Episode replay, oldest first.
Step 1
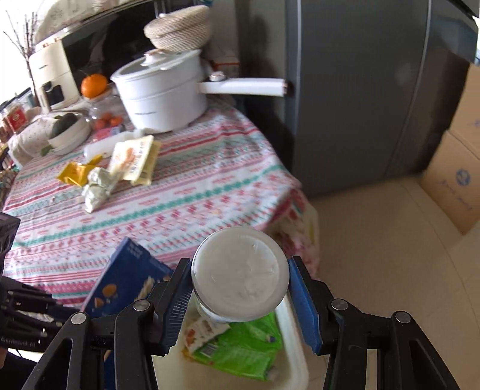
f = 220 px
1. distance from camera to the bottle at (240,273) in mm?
Roughly 84 mm
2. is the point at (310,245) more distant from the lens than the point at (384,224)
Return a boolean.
False
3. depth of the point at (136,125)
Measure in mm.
Roughly 513 mm
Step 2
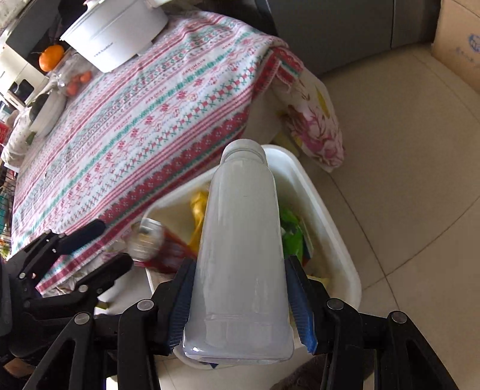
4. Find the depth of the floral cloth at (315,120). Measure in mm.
Roughly 326 mm
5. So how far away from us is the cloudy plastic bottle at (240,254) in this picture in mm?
Roughly 92 mm
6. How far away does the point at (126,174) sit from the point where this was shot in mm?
Roughly 257 mm
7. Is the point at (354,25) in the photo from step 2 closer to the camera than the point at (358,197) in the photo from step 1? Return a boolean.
True
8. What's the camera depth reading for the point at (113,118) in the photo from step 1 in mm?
Roughly 588 mm
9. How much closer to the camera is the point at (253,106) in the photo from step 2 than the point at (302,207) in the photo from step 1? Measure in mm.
116 mm
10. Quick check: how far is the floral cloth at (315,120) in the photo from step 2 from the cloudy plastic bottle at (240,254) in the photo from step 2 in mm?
Roughly 303 mm
